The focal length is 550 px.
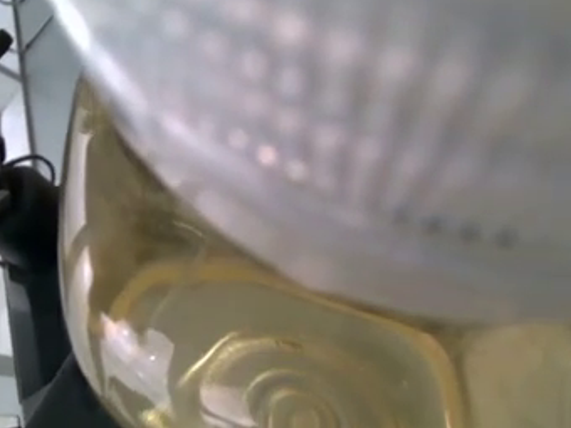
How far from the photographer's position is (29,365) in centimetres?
47.9

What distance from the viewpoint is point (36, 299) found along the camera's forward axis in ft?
1.61

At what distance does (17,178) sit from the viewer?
462 millimetres

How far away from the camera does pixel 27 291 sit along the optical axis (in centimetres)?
49.7

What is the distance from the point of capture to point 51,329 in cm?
47.9

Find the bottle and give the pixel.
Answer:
[419,281]
